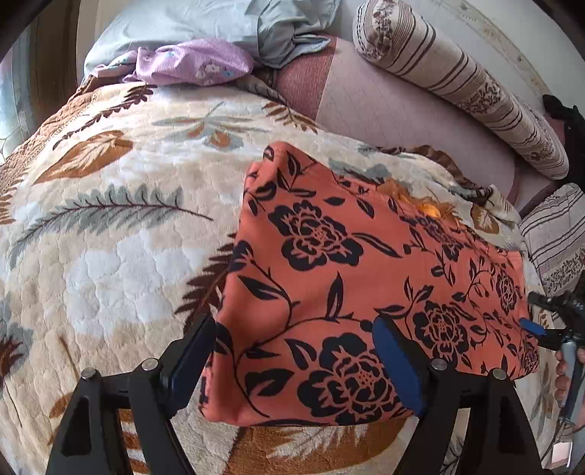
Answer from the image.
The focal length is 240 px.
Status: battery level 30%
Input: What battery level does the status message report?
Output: 30%
Input: What's the range from the camera to the leaf-patterned blanket @ <102, 220> in metres? Return JSON.
Output: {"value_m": 0.169}
Input: What depth does the camera see the purple floral cloth @ <194, 64> at in metres? Return JSON.
Output: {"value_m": 0.290}
Input: What's the distance from my viewpoint to the point @ <401, 118> in metres? Return JSON.
Output: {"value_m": 0.411}
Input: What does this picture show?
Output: An orange cloth with a dark floral pattern lies on a pale leaf-patterned cover, with pillows or folded fabric behind it and black gripper parts at the edges.
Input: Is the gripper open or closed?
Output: It looks open.
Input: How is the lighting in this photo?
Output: The scene is evenly lit and bright enough to see the fabric patterns clearly.
